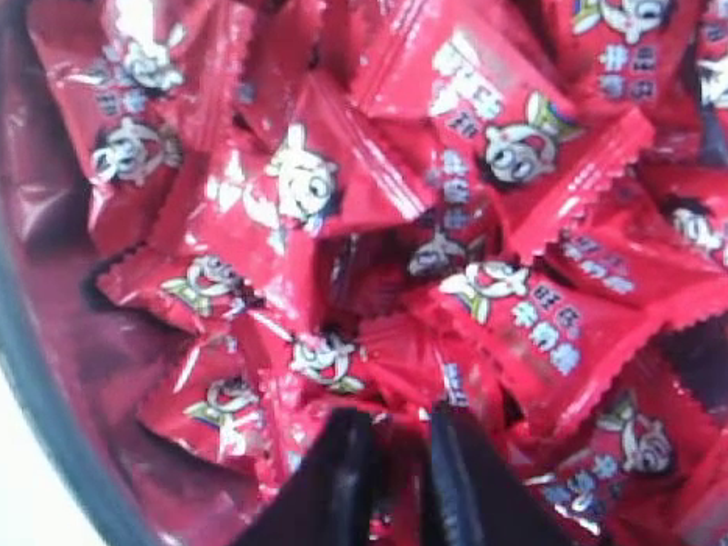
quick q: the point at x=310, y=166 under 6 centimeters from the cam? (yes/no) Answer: no
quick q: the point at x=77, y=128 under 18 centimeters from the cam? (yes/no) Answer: yes
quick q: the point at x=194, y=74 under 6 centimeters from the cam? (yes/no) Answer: no
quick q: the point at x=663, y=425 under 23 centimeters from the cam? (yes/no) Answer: yes
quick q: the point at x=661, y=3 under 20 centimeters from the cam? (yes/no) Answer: yes
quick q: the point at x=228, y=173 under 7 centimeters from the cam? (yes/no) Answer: no
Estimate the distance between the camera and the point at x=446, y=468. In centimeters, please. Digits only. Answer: 10.2
